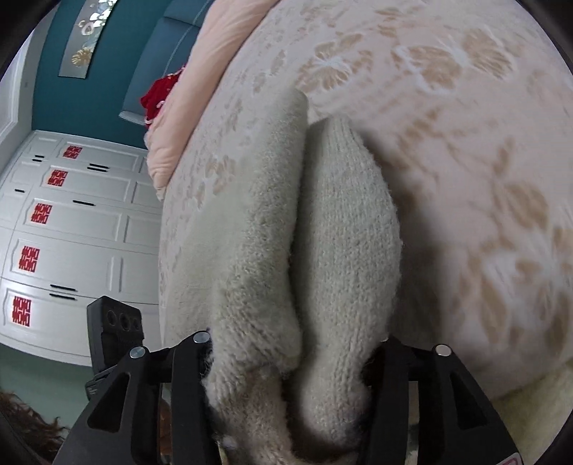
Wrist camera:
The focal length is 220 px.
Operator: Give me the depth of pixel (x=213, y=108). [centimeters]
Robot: I'd say 64.8 cm.
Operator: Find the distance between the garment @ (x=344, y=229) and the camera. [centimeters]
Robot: The camera is 9.2 cm from the garment @ (x=344, y=229).
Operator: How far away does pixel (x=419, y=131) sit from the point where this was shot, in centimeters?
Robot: Its depth is about 12.3 cm.
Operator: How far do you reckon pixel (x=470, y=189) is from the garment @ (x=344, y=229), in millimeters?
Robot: About 86 mm, straight-line.
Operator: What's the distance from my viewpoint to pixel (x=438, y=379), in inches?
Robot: I'd say 2.0 in.
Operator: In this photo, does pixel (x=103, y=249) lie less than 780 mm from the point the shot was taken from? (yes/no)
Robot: No.
